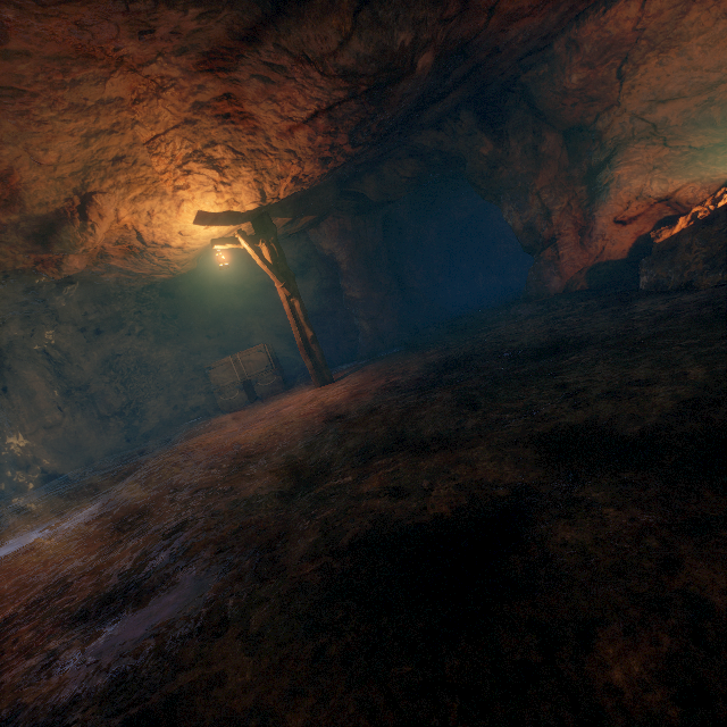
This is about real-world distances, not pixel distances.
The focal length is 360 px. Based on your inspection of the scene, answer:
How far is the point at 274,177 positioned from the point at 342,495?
725cm

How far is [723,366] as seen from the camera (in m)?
2.48

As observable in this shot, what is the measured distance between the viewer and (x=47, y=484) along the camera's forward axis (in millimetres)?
11039

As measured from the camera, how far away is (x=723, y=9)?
6395mm

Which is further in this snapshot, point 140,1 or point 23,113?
point 23,113

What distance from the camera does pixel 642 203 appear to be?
8.13 metres

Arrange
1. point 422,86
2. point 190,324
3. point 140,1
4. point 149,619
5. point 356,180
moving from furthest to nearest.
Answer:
point 190,324 → point 356,180 → point 422,86 → point 140,1 → point 149,619

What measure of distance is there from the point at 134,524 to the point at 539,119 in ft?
37.4

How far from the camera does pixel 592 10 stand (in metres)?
6.66

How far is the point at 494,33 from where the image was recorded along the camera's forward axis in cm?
638

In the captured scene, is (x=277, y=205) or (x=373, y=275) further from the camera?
(x=373, y=275)

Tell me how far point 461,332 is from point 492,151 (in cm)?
461

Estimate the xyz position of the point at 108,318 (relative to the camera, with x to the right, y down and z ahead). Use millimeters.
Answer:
(-8961, -1577, 12773)

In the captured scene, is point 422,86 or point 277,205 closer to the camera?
point 422,86

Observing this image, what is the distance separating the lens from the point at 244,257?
14000mm

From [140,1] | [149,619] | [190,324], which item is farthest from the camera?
[190,324]

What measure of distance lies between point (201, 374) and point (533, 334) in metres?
13.0

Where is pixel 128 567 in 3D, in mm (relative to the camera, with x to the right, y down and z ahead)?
(-1940, 1686, 3006)

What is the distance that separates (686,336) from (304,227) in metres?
10.7

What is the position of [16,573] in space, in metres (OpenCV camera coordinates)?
(-3.73, 2.25, 3.90)

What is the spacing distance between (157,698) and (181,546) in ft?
5.12

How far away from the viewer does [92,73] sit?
4707 millimetres

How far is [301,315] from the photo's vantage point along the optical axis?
372 inches
